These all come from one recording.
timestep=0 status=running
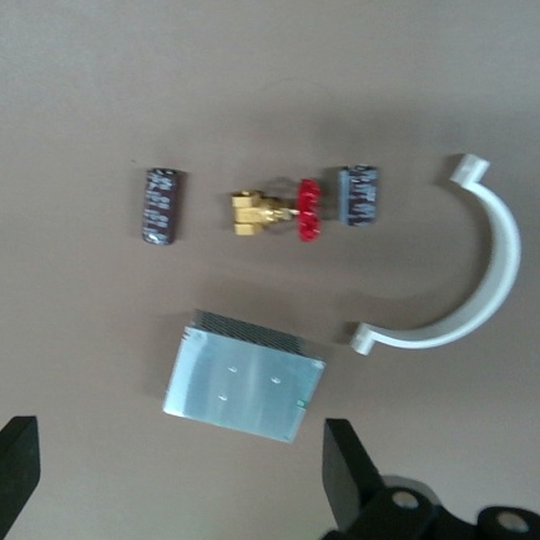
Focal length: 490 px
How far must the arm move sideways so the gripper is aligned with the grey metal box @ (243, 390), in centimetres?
Right by 4.1 centimetres.

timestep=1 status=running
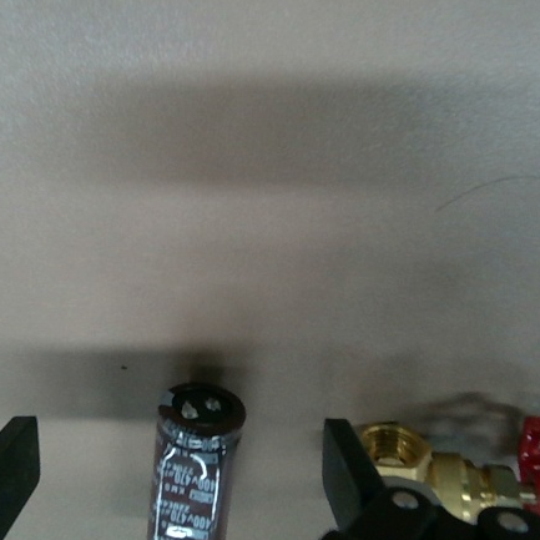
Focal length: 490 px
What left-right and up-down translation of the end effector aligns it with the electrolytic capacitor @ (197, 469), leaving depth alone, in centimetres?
Right by 0.6 centimetres, down by 0.5 centimetres.

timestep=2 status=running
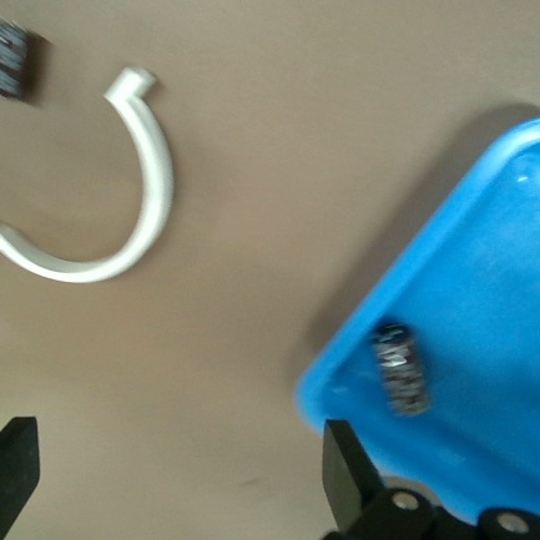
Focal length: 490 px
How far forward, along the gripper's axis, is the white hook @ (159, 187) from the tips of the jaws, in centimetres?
17.8 centimetres.

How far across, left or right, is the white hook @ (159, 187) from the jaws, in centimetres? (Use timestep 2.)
Left by 2.6 centimetres.

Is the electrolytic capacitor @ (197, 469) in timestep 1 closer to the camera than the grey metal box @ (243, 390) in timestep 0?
Yes.

